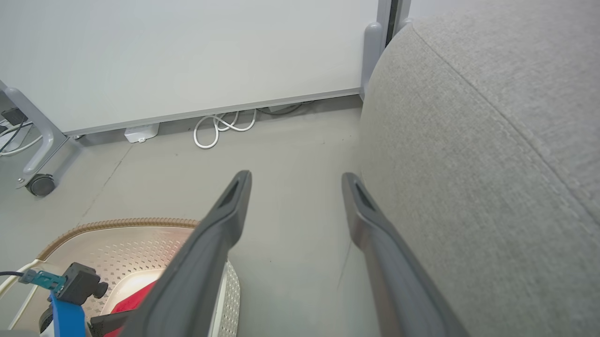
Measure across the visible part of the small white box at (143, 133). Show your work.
Actual span ~ 9.9 cm
Endpoints: (125, 136), (158, 131)
Span in pixels = sqrt((158 - 125)**2 + (136 - 131)**2) = 33 px
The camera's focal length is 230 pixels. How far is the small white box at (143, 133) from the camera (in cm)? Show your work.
Depth = focal length * actual span / span in pixels = 230 * 9.9 / 33 = 69.0 cm
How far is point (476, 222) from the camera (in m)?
0.13
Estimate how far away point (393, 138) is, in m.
0.23
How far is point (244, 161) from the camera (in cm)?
60.9
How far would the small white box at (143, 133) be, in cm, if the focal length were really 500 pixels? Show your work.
Depth = focal length * actual span / span in pixels = 500 * 9.9 / 33 = 150.0 cm
